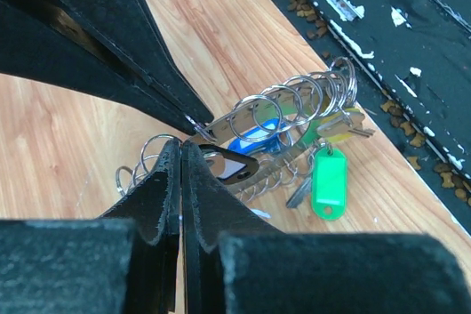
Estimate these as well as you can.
For the green key at x=330, y=161, the width is 22 millimeters.
The green key at x=330, y=161 sits 262 millimeters from the camera.
The real-world length of the green key at x=330, y=161 comes to approximately 47 millimeters.
The range from the camera to the bare silver key at x=303, y=189 is 271 millimeters.
